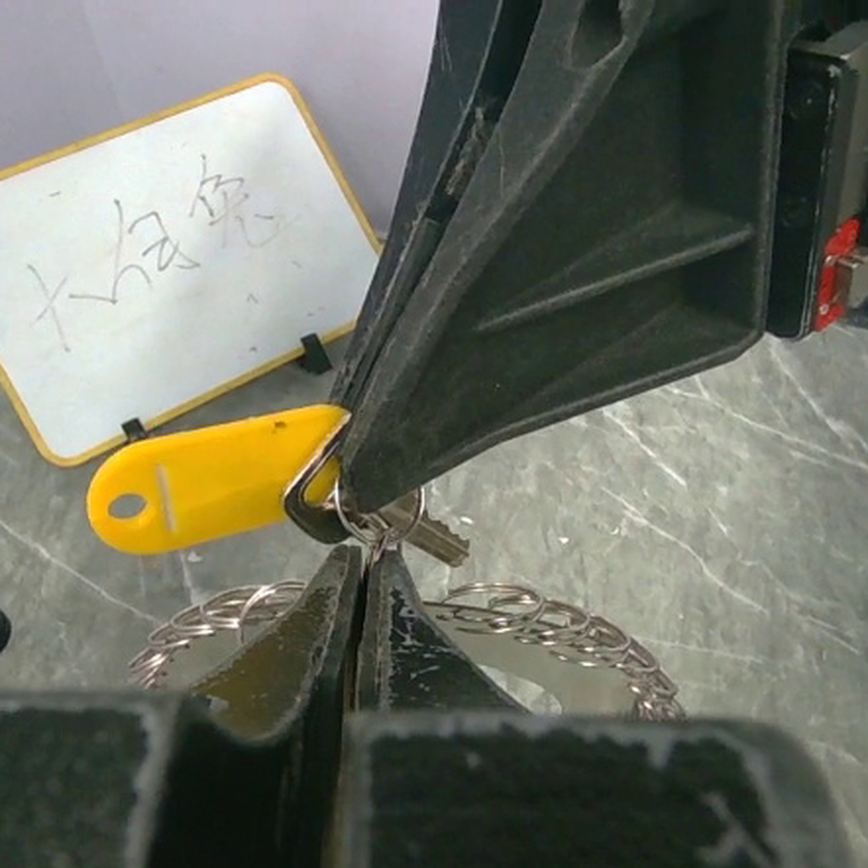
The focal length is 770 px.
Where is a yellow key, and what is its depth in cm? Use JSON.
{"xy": [183, 489], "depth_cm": 12.6}
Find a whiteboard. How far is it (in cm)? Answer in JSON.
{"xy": [132, 273], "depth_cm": 56.7}
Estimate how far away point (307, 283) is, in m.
0.602
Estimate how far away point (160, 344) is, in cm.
56.7
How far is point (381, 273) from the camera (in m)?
0.132
